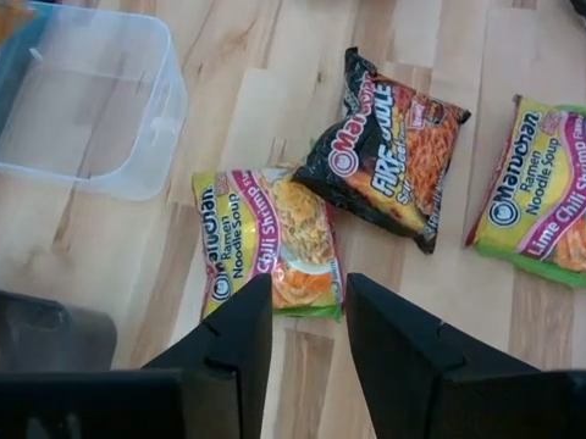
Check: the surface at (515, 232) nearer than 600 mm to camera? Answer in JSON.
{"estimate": true}
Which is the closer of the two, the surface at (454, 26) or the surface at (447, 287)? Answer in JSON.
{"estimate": "surface at (447, 287)"}
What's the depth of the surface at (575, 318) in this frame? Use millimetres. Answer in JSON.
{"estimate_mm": 318}
